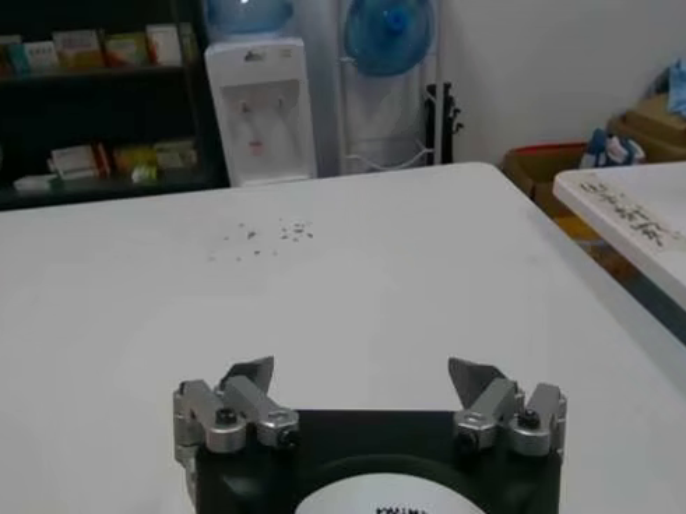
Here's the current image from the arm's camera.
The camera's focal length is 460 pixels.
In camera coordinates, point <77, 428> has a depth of 312 millimetres.
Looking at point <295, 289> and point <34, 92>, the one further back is point <34, 92>.
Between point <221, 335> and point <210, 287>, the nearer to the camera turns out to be point <221, 335>.
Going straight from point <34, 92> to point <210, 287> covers 1689 millimetres.
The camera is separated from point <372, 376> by 335 millimetres.
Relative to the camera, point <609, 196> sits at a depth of 464 millimetres.
